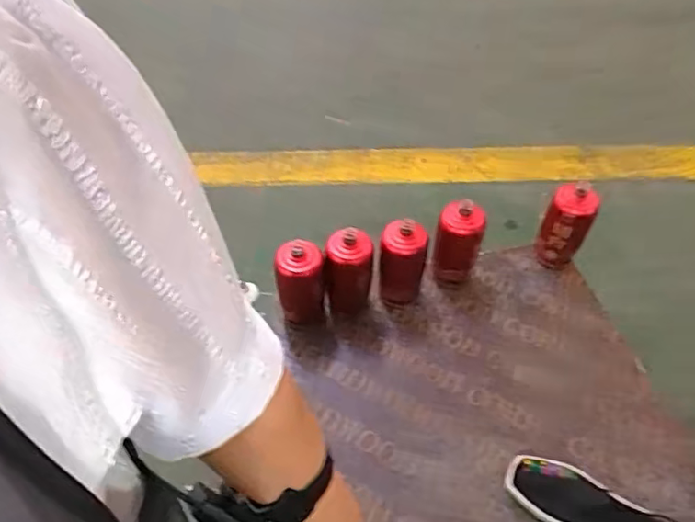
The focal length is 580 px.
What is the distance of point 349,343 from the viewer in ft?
3.233

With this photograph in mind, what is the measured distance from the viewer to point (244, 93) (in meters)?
1.606

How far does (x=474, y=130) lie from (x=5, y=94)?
1639 millimetres

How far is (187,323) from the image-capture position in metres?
0.233

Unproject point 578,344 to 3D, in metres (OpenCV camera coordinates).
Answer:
(0.393, 0.141, 0.977)

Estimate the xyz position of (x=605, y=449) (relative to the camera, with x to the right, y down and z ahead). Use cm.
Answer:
(39.4, 28.9, 87.8)

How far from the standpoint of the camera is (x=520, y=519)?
0.812 metres

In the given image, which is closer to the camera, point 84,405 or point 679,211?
point 84,405

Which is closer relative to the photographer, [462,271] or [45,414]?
[45,414]

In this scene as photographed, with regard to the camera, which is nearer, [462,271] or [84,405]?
[84,405]

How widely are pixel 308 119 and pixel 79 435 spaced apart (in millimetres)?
1424

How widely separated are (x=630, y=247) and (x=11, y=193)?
1.253 m

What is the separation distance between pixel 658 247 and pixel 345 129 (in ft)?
2.637

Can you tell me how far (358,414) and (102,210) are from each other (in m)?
0.785

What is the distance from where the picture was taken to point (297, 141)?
161.6 cm

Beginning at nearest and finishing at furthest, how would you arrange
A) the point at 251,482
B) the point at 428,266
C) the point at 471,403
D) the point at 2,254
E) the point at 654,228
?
the point at 2,254 → the point at 251,482 → the point at 471,403 → the point at 428,266 → the point at 654,228

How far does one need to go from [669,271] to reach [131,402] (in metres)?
1.228

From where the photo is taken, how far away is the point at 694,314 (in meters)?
1.146

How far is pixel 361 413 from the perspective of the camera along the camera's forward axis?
2.996ft

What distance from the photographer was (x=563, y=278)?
3.425 ft

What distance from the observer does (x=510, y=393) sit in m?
0.934

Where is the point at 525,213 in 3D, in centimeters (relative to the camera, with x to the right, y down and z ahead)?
(38.0, -10.1, 123.0)

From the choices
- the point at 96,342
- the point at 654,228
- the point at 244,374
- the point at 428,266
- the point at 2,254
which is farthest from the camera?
the point at 654,228
